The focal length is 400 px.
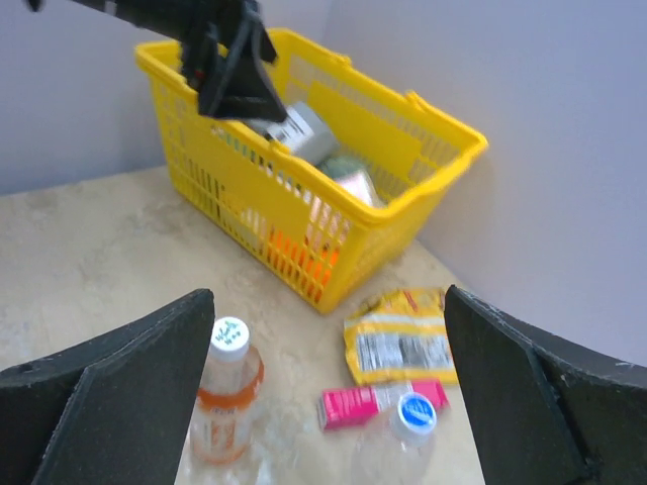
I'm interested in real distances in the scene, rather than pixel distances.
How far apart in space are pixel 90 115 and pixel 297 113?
343mm

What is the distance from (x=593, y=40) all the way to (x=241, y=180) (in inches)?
18.68

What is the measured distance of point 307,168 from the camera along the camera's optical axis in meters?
0.433

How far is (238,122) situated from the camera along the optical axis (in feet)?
1.579

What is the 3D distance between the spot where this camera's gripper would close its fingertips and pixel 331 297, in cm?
40.6

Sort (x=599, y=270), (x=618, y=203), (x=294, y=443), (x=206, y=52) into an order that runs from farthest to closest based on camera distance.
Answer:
(x=599, y=270), (x=618, y=203), (x=294, y=443), (x=206, y=52)

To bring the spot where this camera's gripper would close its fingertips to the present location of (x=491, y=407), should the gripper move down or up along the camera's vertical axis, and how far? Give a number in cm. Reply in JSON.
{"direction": "down", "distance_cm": 2.5}

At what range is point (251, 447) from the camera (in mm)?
448

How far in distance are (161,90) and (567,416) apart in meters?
0.632

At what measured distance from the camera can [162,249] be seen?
61.7 cm

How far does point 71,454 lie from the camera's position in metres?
0.070

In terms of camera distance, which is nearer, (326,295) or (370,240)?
(370,240)

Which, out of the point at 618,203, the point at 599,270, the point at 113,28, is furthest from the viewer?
the point at 113,28

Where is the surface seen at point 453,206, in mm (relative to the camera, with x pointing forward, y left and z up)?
(700, -215, 74)

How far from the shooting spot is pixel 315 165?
0.684m

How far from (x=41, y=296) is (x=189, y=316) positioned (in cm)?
51.7

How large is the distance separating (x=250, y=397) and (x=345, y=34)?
0.718 meters

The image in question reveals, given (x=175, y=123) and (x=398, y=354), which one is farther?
(x=175, y=123)

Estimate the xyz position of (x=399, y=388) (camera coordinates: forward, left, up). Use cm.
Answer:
(50.6, -8.7, -17.8)

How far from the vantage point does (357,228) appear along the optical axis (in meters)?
0.437

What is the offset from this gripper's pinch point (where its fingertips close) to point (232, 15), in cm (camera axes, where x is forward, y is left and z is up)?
(13.6, 7.1, 18.7)

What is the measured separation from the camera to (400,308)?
0.588 metres

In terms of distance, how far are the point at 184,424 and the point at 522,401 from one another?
3.77 inches

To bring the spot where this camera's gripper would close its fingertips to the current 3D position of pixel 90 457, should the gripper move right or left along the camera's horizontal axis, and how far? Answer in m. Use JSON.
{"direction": "left", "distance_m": 0.044}

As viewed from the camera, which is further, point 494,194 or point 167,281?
point 494,194

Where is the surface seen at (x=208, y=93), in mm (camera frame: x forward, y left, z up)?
(318, 99, 125)

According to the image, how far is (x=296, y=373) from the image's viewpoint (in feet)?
1.718
